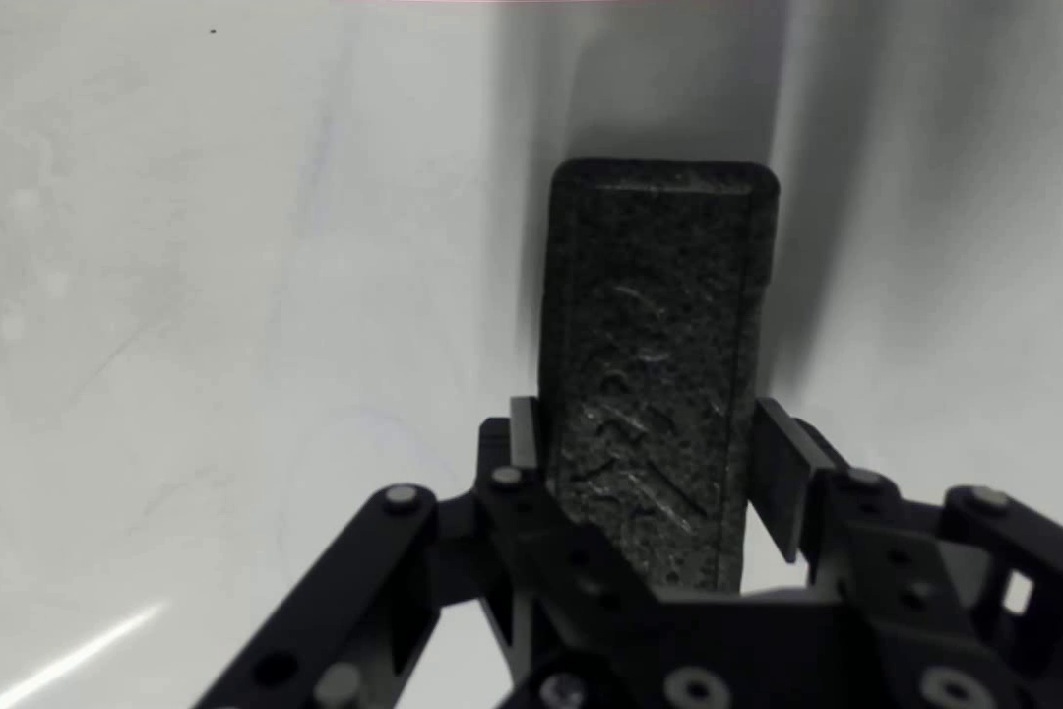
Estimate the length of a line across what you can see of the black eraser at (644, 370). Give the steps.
Real size ≈ 4.9 cm
Edge pixels: (539, 363), (754, 379)
Size in the image = √((754 − 539)² + (379 − 363)²) = 216 px
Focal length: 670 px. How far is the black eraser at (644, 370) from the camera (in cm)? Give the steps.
Depth = focal length × real size / size in the image = 670 × 4.9 / 216 = 15.2 cm
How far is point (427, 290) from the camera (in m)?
0.186
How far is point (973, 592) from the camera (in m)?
0.114
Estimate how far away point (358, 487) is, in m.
0.202
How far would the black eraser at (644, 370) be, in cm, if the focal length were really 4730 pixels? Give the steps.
Depth = focal length × real size / size in the image = 4730 × 4.9 / 216 = 107.3 cm
